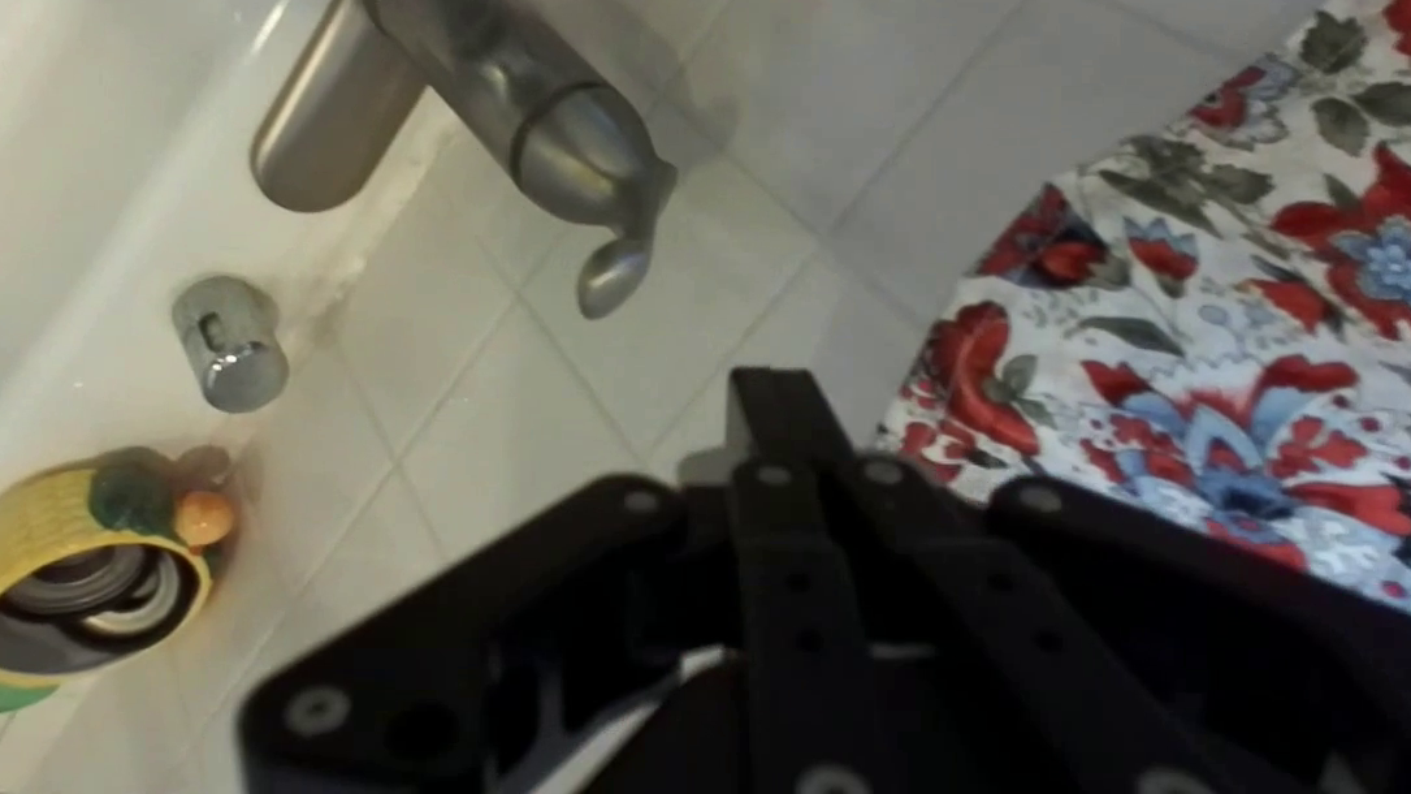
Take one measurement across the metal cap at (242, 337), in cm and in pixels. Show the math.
Actual size ~ 4.6 cm
Edges: (189, 362), (278, 322)
Size in the image = sqrt((278 - 189)**2 + (362 - 322)**2) = 98 px
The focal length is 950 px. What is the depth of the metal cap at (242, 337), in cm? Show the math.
Depth = focal length * actual size / size in the image = 950 * 4.6 / 98 = 44.6 cm
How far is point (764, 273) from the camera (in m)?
0.36
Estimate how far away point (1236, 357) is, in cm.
17.4
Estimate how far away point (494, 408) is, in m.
0.45
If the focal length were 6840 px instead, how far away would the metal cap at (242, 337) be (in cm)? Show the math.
Depth = focal length * actual size / size in the image = 6840 * 4.6 / 98 = 321.1 cm
